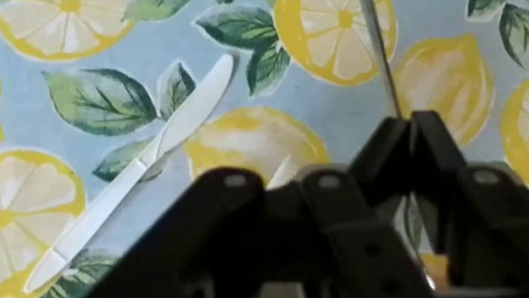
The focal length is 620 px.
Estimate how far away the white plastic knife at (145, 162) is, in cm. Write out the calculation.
Physical size ≈ 15.2 cm
Endpoints: (27, 292), (232, 67)
Size in the image = √((232 − 27)² + (292 − 67)²) = 304 px
Distance from the camera = focal length × physical size / size in the image = 620 × 15.2 / 304 = 31.0 cm
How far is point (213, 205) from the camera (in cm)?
11.7
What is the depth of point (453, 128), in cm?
36.1
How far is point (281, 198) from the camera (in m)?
0.120
